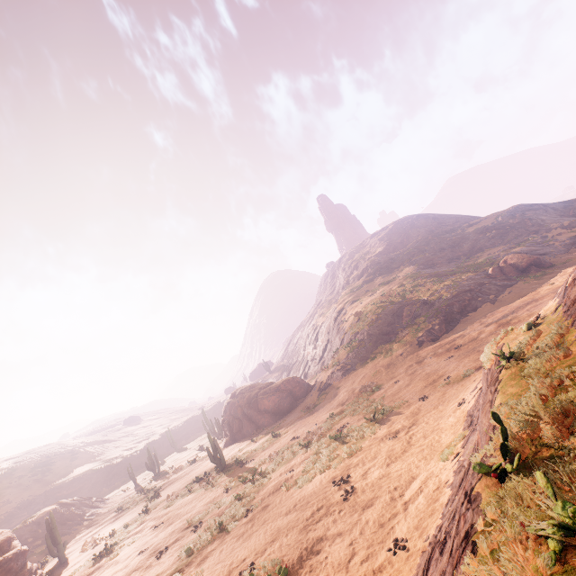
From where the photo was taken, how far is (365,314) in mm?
37438

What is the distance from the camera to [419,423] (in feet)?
40.7

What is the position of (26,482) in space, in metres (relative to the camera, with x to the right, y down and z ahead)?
(-49.82, 37.13, 54.88)

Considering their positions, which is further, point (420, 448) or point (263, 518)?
point (263, 518)

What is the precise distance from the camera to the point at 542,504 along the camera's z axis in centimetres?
268

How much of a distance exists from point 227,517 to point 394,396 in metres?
11.2

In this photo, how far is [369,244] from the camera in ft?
259

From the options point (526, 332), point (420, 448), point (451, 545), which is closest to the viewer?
point (451, 545)

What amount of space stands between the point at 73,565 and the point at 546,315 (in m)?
29.4

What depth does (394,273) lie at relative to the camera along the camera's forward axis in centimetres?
5519

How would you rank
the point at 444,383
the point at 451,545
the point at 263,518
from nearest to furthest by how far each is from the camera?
the point at 451,545
the point at 263,518
the point at 444,383

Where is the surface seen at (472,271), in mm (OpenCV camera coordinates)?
(24284, -2197, 38000)

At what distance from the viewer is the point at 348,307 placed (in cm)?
4788

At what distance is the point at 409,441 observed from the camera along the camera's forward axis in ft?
37.2

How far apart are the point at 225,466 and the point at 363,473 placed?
1609 centimetres

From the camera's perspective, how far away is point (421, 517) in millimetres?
6828

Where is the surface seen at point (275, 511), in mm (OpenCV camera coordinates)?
(-486, 8955, 11531)

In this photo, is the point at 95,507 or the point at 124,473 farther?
the point at 124,473

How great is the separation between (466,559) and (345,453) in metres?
11.4

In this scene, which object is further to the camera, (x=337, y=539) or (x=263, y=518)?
(x=263, y=518)

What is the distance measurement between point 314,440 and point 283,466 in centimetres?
248

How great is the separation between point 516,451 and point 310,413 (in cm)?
2382

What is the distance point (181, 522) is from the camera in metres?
15.9
